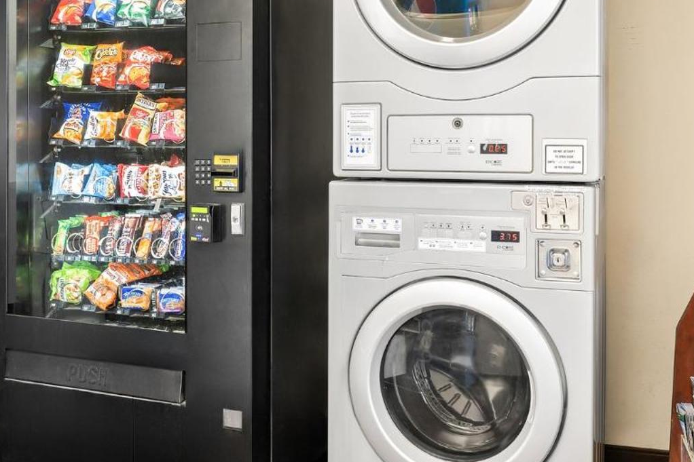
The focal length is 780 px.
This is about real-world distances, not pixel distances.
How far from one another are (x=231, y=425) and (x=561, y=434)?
97cm

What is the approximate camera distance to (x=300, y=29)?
8.18 ft

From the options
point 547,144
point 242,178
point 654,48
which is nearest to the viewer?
point 547,144

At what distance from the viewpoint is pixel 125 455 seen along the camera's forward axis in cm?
252

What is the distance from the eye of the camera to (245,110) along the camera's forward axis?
2263mm

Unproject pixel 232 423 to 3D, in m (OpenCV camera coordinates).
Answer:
(-0.34, 0.56, 2.38)

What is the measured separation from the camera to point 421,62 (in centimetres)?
198

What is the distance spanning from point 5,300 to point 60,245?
0.80 feet

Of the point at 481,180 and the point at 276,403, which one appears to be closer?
the point at 481,180

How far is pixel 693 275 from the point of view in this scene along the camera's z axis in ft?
9.22

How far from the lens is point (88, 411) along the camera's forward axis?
8.37 feet

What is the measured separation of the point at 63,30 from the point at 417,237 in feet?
4.90

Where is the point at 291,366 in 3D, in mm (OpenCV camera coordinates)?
(-177, 425, 2556)

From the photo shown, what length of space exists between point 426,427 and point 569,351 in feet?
1.44

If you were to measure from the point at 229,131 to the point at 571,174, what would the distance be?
99 centimetres

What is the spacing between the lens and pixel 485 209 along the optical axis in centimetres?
195

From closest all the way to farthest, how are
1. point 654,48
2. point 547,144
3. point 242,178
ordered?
1. point 547,144
2. point 242,178
3. point 654,48

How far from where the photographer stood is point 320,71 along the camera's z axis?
8.72 ft

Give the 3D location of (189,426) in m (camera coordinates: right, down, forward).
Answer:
(-0.47, 0.58, 2.43)

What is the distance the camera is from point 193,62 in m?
2.31

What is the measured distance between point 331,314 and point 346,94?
0.59 meters

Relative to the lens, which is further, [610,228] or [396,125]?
[610,228]

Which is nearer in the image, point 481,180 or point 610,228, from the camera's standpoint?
point 481,180
